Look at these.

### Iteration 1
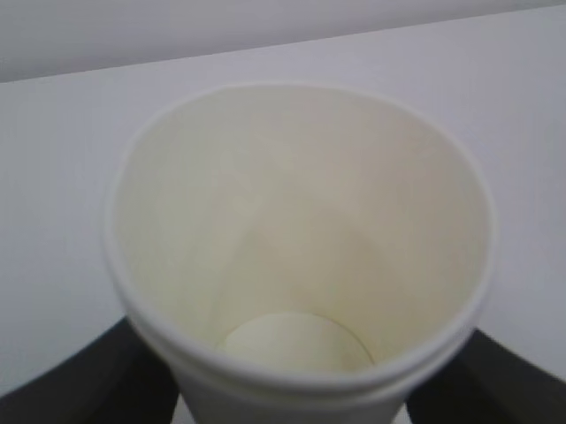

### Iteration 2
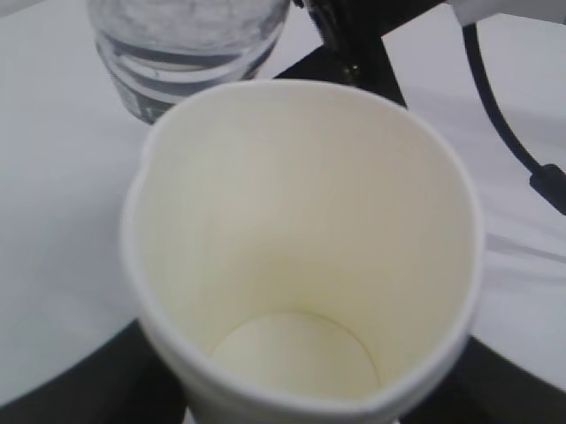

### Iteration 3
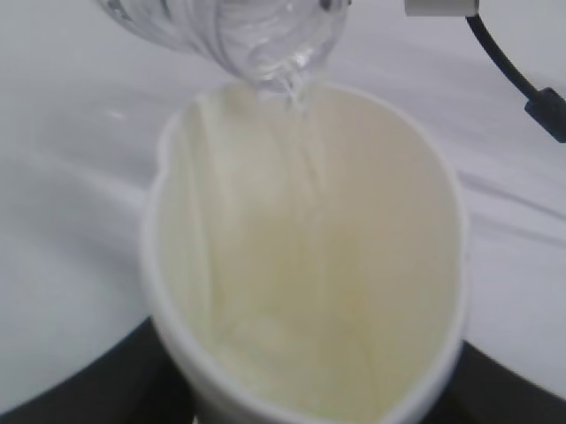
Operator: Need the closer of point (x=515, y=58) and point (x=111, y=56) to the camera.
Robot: point (x=111, y=56)
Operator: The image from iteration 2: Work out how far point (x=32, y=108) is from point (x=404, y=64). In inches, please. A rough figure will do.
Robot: 13
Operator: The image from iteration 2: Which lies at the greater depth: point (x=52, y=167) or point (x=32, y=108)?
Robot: point (x=32, y=108)
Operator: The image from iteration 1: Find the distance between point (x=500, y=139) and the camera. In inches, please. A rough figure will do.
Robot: 9
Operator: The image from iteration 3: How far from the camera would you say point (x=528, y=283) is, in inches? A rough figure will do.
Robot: 8
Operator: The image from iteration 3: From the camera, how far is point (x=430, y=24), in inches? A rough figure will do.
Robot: 16
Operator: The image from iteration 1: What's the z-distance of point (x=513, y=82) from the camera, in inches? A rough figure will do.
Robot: 11
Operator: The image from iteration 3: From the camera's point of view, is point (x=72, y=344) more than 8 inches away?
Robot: no
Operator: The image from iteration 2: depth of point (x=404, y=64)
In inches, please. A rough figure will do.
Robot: 16
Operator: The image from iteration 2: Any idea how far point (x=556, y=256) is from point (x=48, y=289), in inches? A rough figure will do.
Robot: 10
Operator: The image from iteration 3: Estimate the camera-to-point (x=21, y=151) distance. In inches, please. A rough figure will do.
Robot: 9
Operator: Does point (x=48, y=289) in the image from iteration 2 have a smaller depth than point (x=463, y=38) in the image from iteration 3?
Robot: yes
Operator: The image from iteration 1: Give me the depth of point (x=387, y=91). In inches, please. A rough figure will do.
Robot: 11
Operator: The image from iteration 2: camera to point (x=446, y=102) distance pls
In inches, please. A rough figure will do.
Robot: 14
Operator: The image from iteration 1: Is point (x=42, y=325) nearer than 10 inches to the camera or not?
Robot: yes
